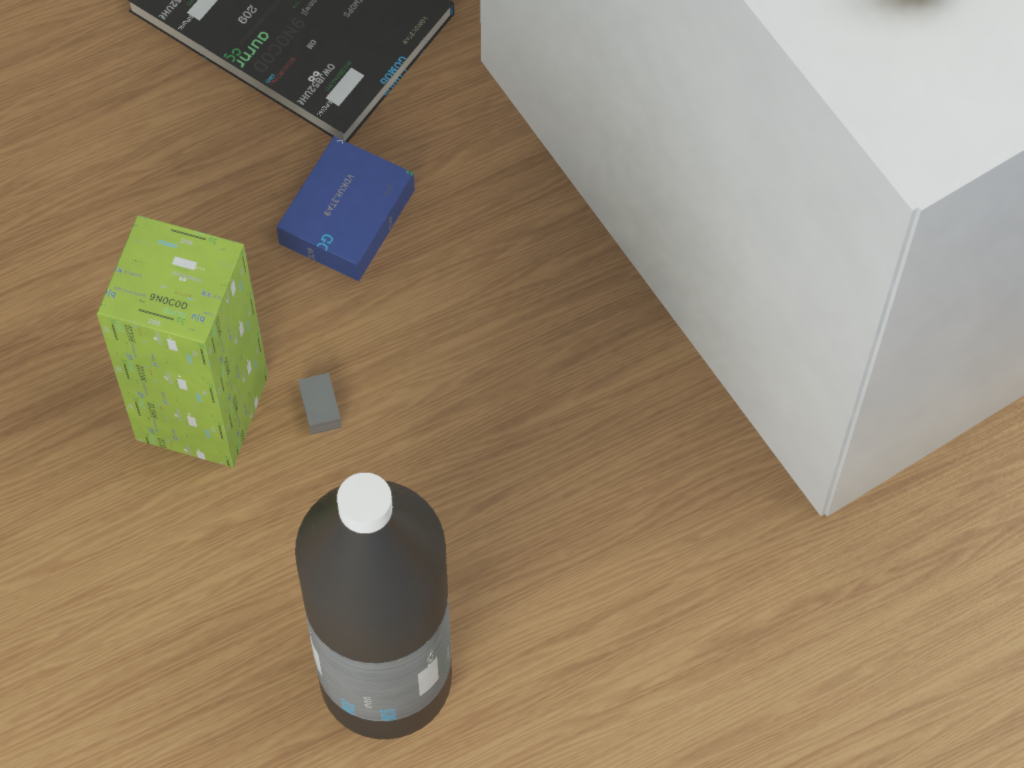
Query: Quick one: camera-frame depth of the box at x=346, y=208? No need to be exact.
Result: 6 ft.
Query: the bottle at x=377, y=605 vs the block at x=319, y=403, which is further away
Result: The block.
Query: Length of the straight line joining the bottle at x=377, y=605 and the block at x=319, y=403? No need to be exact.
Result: 1 ft.
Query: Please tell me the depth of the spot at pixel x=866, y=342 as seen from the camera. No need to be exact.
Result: 5 ft.
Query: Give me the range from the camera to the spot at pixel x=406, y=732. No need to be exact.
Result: 6 ft.
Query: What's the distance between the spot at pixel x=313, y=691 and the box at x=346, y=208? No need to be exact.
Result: 1 ft.
